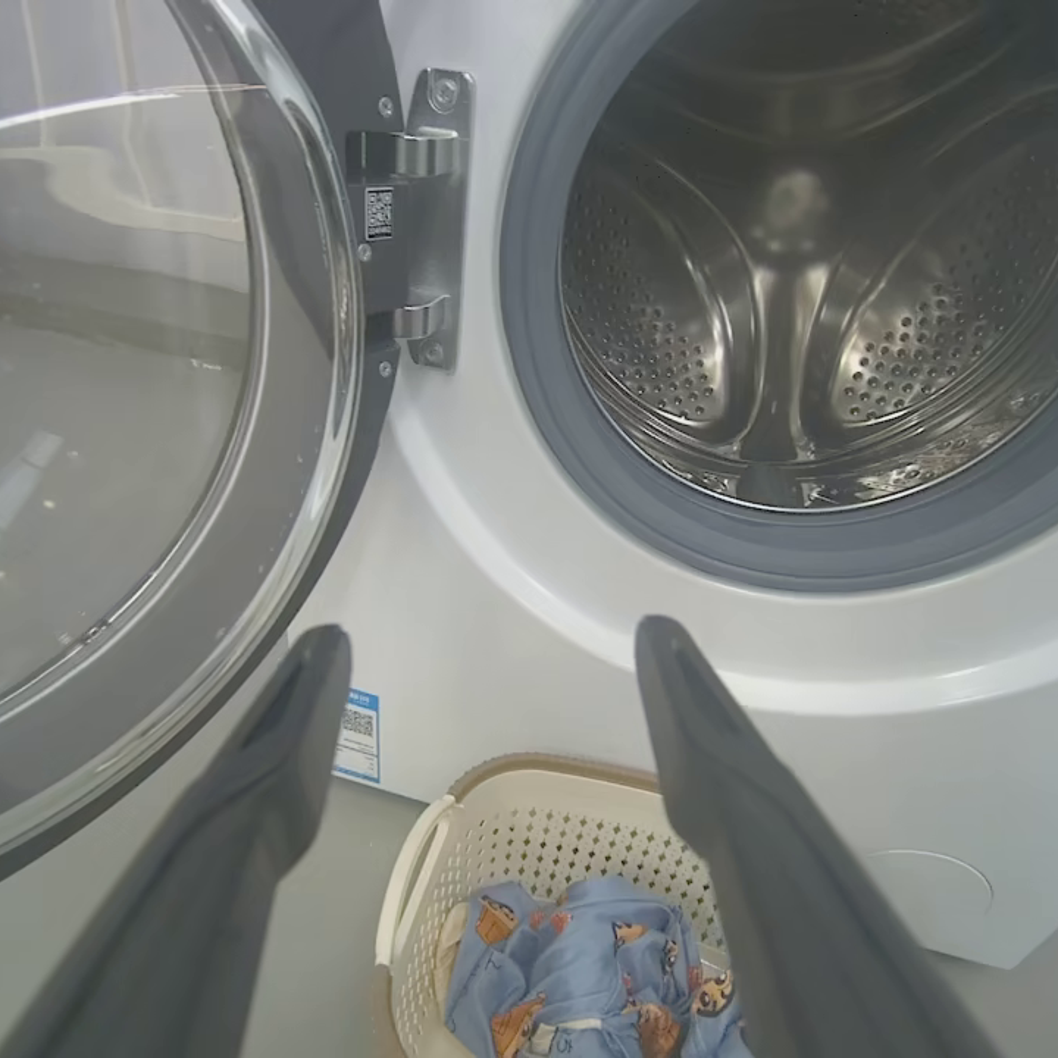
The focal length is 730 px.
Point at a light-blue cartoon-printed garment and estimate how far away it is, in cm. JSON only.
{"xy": [575, 986], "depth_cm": 40.8}
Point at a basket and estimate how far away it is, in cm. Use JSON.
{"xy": [548, 820], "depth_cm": 49.9}
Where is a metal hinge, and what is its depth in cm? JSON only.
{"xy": [404, 163], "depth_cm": 30.4}
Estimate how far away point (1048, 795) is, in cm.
41.5
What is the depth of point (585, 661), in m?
0.449
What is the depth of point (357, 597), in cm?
47.0
